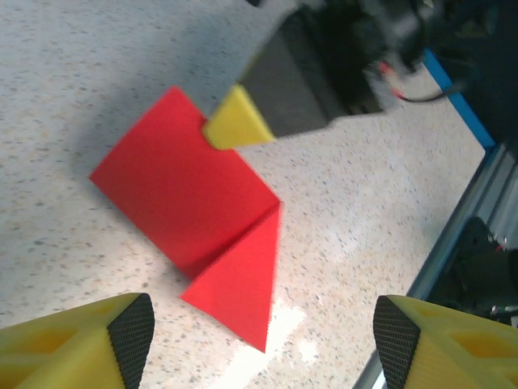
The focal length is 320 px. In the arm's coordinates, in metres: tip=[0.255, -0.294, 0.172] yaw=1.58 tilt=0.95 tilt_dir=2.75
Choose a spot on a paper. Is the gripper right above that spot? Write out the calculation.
Paper: pixel (186, 195)
Going straight down, the gripper lands at: (156, 314)
Error right in the image ≈ -0.002 m
Error up in the image ≈ 0.069 m
Image right, in the arm's axes = (cos(yaw), sin(yaw)) = (cos(1.58), sin(1.58)) = (-0.009, 1.000)
Image up, in the arm's axes = (-sin(yaw), cos(yaw)) = (-1.000, -0.009)
Move = error right × image right + error up × image up = -0.002 × (-0.009, 1.000) + 0.069 × (-1.000, -0.009) = (-0.069, -0.003) m
Goal = tip + move = (0.255, -0.294) + (-0.069, -0.003) = (0.186, -0.297) m
Length of the move = √((-0.069)² + (-0.003)²) = 0.069 m
Lined up (within 0.02 m)? 0.069 ≥ 0.02, so no
